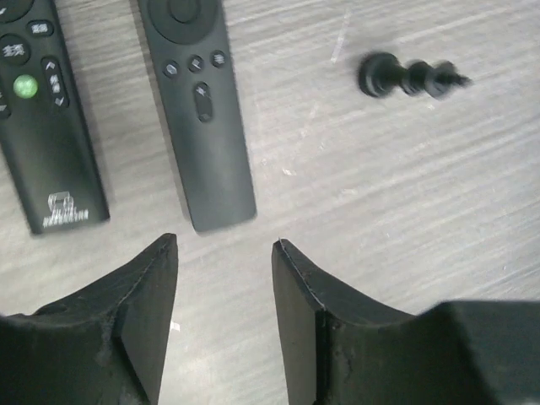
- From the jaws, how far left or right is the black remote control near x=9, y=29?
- left 90 mm
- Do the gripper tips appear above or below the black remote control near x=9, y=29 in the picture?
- below
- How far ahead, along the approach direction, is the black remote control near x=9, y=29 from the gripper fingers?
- 69 mm
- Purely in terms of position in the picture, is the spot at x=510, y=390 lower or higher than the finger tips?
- lower
